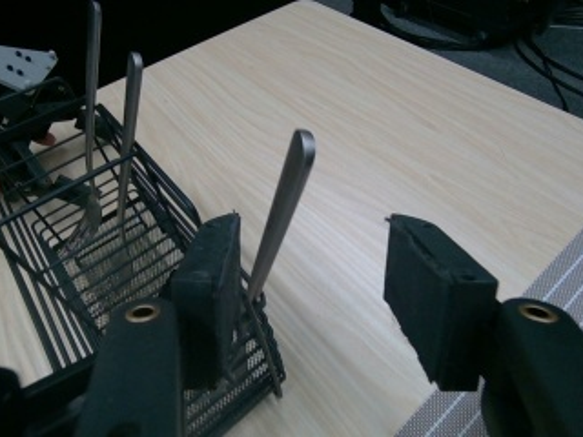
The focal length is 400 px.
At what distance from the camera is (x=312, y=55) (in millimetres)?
515

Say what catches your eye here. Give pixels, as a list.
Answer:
- wire basket [122,263]

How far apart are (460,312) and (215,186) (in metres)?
0.329

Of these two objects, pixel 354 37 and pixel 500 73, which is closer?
pixel 354 37

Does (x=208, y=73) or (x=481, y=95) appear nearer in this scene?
(x=481, y=95)

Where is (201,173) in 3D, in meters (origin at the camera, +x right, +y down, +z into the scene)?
(-0.090, -0.044, 0.392)

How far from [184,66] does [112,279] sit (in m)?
0.323

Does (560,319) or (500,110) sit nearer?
(560,319)

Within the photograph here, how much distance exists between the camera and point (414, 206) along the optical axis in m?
0.349

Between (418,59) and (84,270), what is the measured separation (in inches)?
17.37

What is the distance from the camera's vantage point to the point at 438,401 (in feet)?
0.819

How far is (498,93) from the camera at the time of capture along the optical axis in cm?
44.1

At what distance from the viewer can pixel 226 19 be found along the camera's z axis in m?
1.084

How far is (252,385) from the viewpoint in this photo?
0.238 m

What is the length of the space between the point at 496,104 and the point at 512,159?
85 millimetres

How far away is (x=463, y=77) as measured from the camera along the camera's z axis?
0.464m

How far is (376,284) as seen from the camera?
304 millimetres

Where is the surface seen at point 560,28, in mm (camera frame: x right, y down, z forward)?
(1114, -791, 1665)
